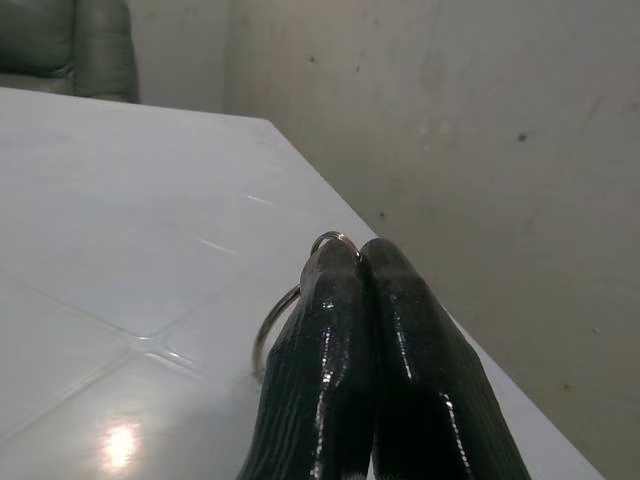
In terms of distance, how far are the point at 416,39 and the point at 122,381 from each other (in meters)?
0.56

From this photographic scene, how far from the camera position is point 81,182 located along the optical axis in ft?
1.29

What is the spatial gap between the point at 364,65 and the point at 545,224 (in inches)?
18.08

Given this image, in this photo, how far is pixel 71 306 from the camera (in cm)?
23.7

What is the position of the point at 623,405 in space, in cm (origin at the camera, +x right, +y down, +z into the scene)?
(24.9, 13.9, 33.0)

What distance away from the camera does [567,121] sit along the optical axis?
0.37 metres

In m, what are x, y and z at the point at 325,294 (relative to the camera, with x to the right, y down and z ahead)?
(0.001, 0.010, 0.069)

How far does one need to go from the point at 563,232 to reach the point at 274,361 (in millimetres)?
390

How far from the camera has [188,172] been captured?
464 mm

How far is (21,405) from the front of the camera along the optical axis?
177 mm

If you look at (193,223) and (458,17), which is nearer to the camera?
(193,223)

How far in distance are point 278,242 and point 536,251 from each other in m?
0.26

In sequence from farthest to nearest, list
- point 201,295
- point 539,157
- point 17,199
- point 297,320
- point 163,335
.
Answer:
point 539,157 > point 17,199 > point 201,295 > point 163,335 > point 297,320

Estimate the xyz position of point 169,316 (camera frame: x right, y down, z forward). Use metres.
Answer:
(-0.090, 0.049, 0.244)

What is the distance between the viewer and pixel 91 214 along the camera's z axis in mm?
339

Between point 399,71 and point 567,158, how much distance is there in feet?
1.03

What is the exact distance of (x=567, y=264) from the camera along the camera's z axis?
37.1 centimetres

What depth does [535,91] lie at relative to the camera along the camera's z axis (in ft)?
1.31

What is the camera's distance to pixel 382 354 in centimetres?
6.5

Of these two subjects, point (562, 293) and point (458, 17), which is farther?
point (458, 17)

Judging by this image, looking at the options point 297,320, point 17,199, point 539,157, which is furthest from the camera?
point 539,157

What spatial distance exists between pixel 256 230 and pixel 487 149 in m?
0.28
